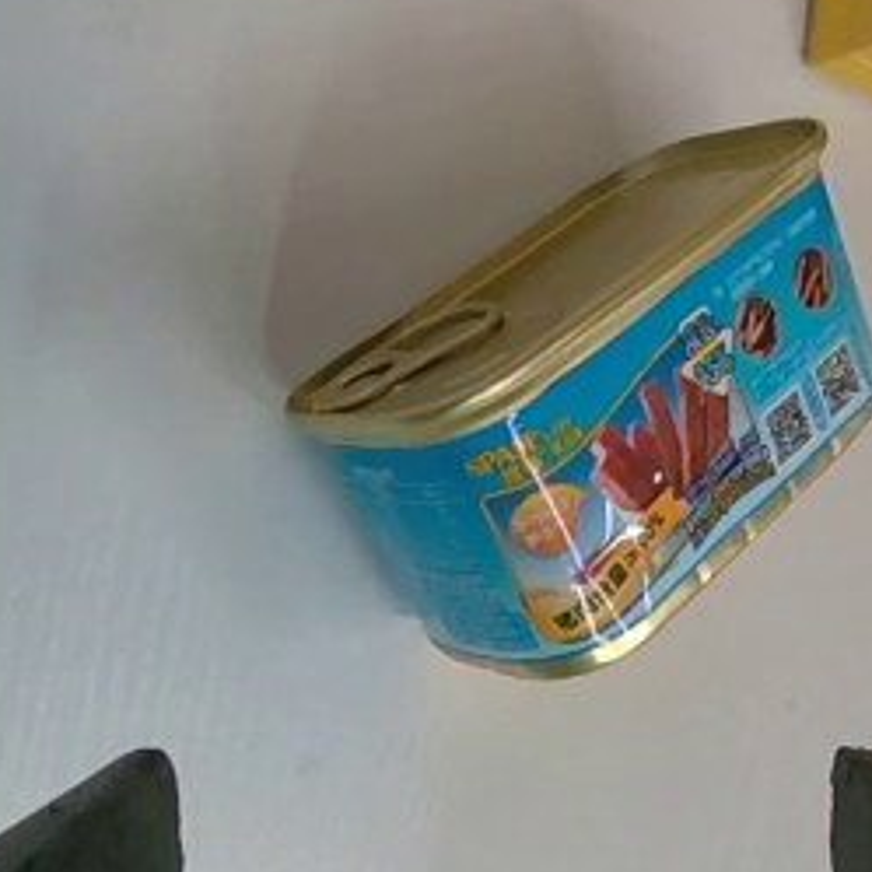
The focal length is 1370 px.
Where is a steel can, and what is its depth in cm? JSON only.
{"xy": [593, 418], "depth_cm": 20.1}
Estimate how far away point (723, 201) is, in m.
0.218
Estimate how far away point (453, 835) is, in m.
0.256
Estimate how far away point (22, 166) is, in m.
0.199
